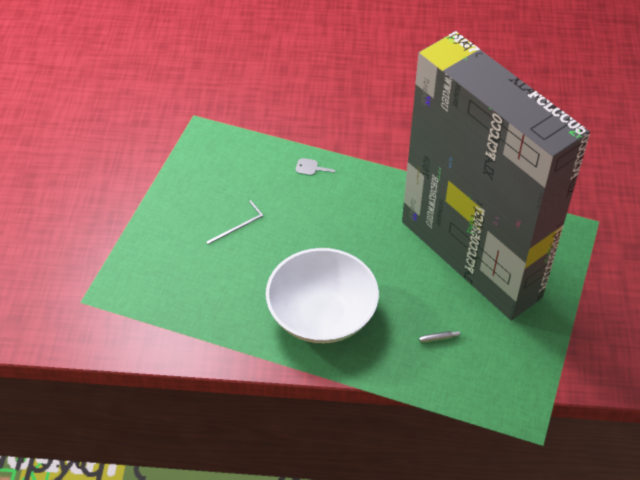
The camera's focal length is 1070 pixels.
The 3D distance between the plug seen at [438, 337] and the key seen at [310, 167] comes to 0.3m.
Measured point to point, the box seen at [489, 172] and the bowl seen at [322, 295] are 0.3m apart.
Seen from the camera, the bowl seen at [322, 295] lies at a depth of 1.3m.
Of the box seen at [489, 172] and the key seen at [310, 167], the camera is closer to the box.
Relative to the camera, the plug seen at [438, 337] sits at a depth of 1.2m.
The camera sees the spot at [463, 303] at a depth of 1.3m.
Between the spot at [270, 404] and the spot at [309, 166], the one closer to the camera is the spot at [309, 166].
The camera is separated from the spot at [398, 155] by 1.4m.
